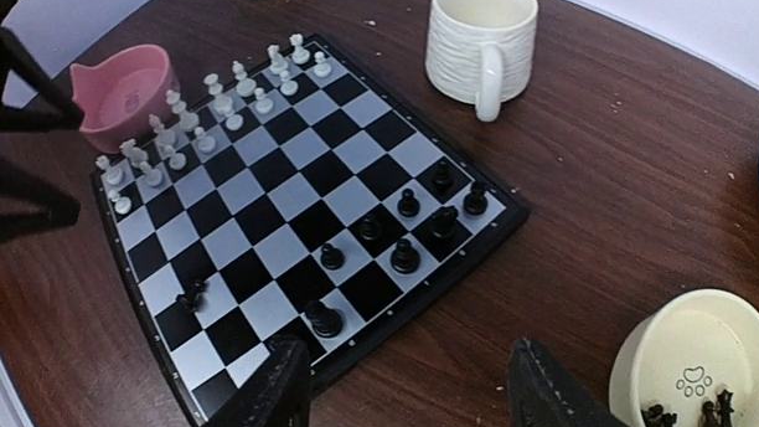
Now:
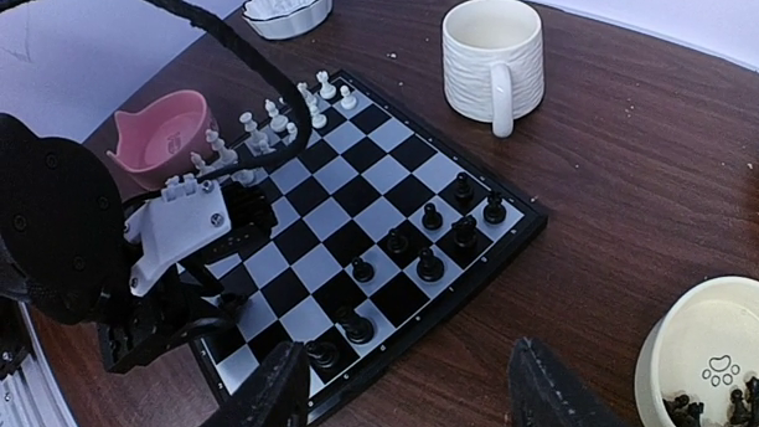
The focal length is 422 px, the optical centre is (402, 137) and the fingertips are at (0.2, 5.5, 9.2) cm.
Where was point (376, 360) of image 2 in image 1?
[344, 356]
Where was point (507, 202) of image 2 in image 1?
[489, 193]
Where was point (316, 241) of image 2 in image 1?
[282, 221]
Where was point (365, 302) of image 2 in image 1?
[333, 292]
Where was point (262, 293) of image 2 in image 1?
[221, 275]
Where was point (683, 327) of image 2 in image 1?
[663, 336]
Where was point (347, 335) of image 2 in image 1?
[314, 328]
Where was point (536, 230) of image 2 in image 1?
[517, 224]
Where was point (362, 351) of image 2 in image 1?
[329, 346]
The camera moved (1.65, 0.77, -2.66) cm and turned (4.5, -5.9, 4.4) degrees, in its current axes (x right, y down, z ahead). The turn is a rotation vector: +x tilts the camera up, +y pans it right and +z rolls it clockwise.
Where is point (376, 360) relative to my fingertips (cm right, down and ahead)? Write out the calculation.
In image 1: (344, 356)
Lens distortion: significant, but it mostly cancels in the depth
Without the rotation = (344, 356) rotated by (-4.5, 5.9, -4.4) degrees = (405, 401)
Parallax in y = 401 − 360 = 41 px
Pixels from centre = 401 − 137 = 264 px
Depth = (focal length × move down − pixels from centre × move ahead) / parallax = (422 × 0.77 − 264 × (-2.66)) / 41 = (324.94 − (-702.24)) / 41 = 1027.18 / 41 = 25.1 cm
Right of the camera ≈ -1.7 cm
Down from the camera ≈ 14.7 cm
From the fingertips = (right, down, depth) − fingertips = (-1.7, 14.7, 25.1) − (0.2, 5.5, 9.2) = (-1.9, 9.2, 15.9) cm
Would the fingertips close on that exact spot? no
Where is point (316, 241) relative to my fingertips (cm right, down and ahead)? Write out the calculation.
In image 1: (282, 221)
Lens distortion: small
Without the rotation = (282, 221) rotated by (-4.5, 5.9, -4.4) degrees = (334, 261)
Parallax in y = 261 − 241 = 20 px
Pixels from centre = 261 − 137 = 124 px
Depth = (focal length × move down − pixels from centre × move ahead) / parallax = (422 × 0.77 − 124 × (-2.66)) / 20 = (324.94 − (-329.84)) / 20 = 654.78 / 20 = 32.7 cm
Right of the camera ≈ -6.9 cm
Down from the camera ≈ 8.3 cm
From the fingertips = (right, down, depth) − fingertips = (-6.9, 8.3, 32.7) − (0.2, 5.5, 9.2) = (-7.1, 2.8, 23.5) cm
Would the fingertips close on that exact spot? no
